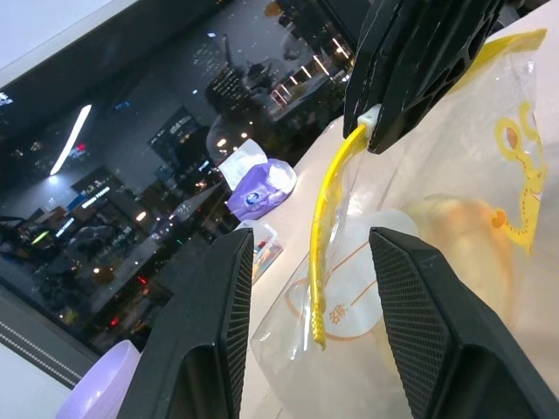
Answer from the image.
Quick one: depth of the surface at (440, 271)? (in inches) Roughly is fine. Reply in plain English.
I'd estimate 3 inches.
What is the Euclidean distance between the surface at (505, 128) and the surface at (234, 388)? (in inches) Roughly is fine. Reply in plain English.
The distance is about 7 inches.
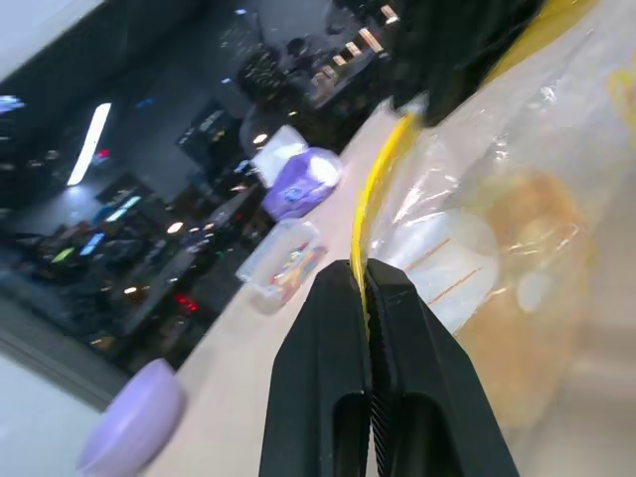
Quick one: depth of the surface at (142, 379)? (in inches) Roughly is fine. Reply in plain English.
I'd estimate 20 inches.
What is the Euclidean distance between the surface at (290, 258) and the surface at (263, 173)? (in inches) Roughly is fine. Reply in plain English.
The distance is about 9 inches.
